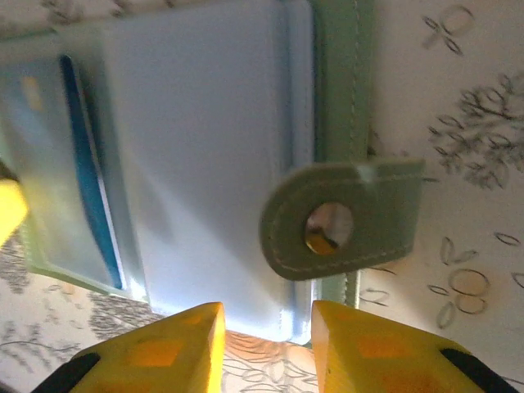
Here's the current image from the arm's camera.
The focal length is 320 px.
toward the card holder at (339,83), the camera-relative depth direction for the credit card at (86,164): closer
from the camera's view, the card holder at (339,83) is, relative to the credit card at (86,164), on the right.
Vertical direction in the photo, the card holder at (339,83) to the credit card at (86,164): down.
